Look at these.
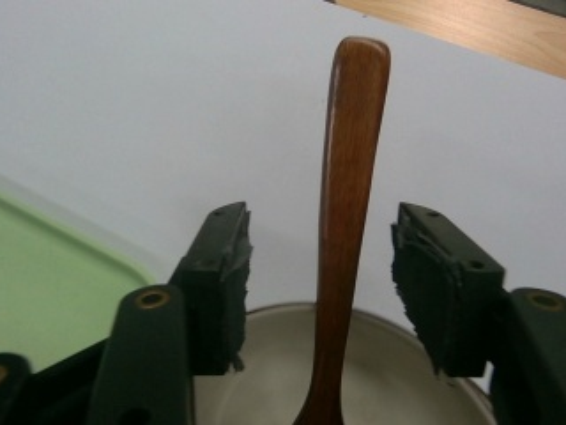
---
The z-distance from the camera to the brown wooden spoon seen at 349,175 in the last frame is 0.088 metres.
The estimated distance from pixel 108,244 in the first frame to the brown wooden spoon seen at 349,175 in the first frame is 0.154 metres.
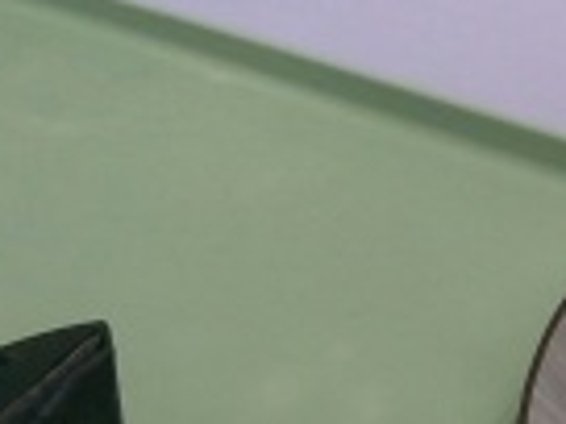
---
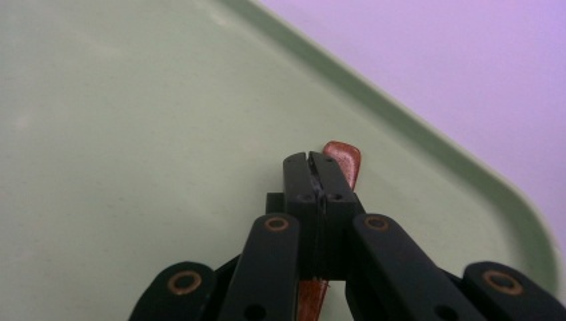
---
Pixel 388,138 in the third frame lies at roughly 0.127 metres from the camera.
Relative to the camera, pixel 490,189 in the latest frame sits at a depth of 0.115 metres.
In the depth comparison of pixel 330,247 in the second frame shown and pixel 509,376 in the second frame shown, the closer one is pixel 509,376 in the second frame shown.
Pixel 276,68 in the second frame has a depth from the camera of 0.339 metres.
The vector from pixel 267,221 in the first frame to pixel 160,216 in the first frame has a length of 0.058 metres.
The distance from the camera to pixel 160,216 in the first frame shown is 0.206 metres.
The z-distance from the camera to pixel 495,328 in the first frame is 0.070 metres.
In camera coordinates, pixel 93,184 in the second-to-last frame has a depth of 0.313 metres.
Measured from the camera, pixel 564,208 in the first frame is 0.217 metres away.
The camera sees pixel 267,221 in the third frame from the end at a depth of 0.207 metres.
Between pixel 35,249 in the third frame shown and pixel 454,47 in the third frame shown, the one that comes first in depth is pixel 35,249 in the third frame shown.
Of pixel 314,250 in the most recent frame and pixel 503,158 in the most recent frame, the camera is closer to pixel 314,250 in the most recent frame.
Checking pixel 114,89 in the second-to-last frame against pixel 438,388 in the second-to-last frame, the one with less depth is pixel 438,388 in the second-to-last frame.
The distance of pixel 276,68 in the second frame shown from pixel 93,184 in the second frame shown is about 0.077 metres.
